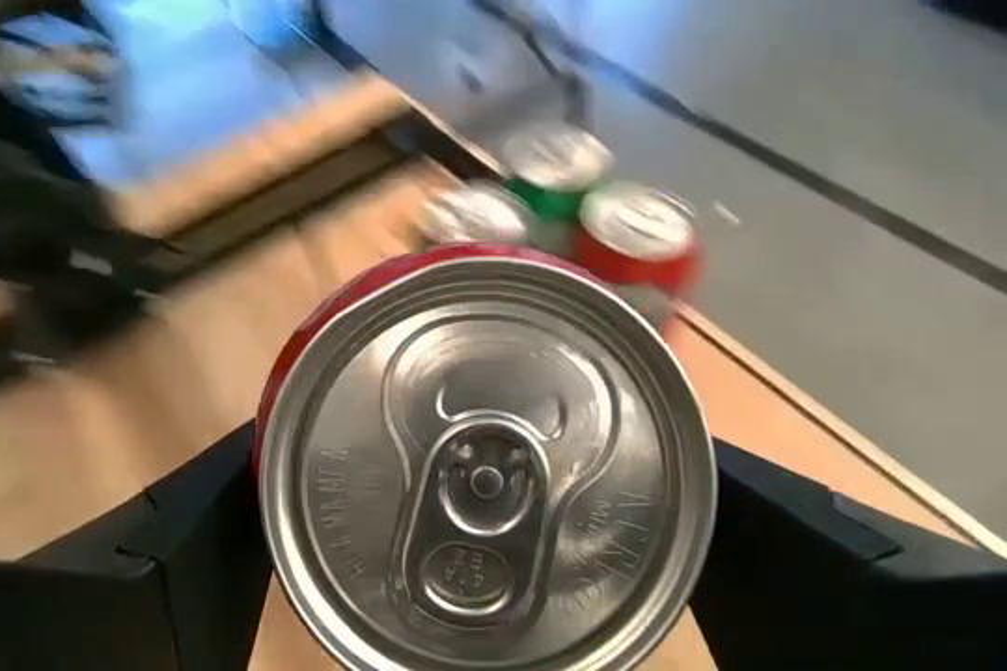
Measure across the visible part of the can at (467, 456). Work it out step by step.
Real span ~ 6.0 cm
Edges: (254, 455), (713, 459)
Span in the image = sqrt((713 - 254)**2 + (459 - 455)**2) = 459 px
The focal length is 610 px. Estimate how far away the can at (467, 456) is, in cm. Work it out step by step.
Depth = focal length * real span / span in the image = 610 * 6.0 / 459 = 8.0 cm
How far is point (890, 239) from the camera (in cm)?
151.9
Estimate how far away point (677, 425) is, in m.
0.080
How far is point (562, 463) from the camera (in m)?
0.079
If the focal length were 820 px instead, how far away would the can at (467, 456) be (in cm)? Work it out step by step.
Depth = focal length * real span / span in the image = 820 * 6.0 / 459 = 10.7 cm
